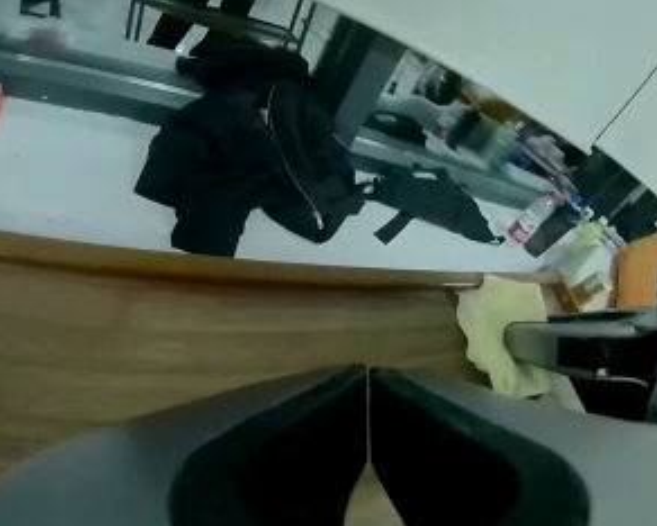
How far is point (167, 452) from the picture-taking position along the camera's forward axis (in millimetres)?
62

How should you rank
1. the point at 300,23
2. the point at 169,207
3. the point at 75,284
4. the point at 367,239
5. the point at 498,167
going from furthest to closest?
the point at 498,167 → the point at 300,23 → the point at 367,239 → the point at 169,207 → the point at 75,284

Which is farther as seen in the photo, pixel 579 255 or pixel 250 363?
pixel 579 255

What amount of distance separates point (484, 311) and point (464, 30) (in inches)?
21.89

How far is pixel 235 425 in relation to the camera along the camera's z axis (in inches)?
2.87

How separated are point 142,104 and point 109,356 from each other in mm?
642

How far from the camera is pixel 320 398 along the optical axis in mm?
89

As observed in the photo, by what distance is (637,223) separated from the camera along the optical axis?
5.418 feet

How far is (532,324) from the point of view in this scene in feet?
0.71

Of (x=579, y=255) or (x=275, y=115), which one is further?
(x=579, y=255)

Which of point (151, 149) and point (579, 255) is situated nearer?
point (151, 149)

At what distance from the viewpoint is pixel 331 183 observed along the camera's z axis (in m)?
0.69

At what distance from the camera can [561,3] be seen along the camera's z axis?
476 mm

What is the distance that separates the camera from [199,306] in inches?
6.62

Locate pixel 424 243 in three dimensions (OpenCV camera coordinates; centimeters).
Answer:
(23.2, -4.4, 80.4)

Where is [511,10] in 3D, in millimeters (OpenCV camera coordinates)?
(349, -478, 483)

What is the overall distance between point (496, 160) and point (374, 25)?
1.11 m

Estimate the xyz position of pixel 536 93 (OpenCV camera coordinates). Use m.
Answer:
(0.497, -0.396, 0.657)

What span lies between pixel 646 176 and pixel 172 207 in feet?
5.92

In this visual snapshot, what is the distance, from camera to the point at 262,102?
583 mm

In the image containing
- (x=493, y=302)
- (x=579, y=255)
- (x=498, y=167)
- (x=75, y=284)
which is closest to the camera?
(x=75, y=284)

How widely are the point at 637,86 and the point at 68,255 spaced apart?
1.30 m

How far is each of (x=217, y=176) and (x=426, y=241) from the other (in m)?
0.51
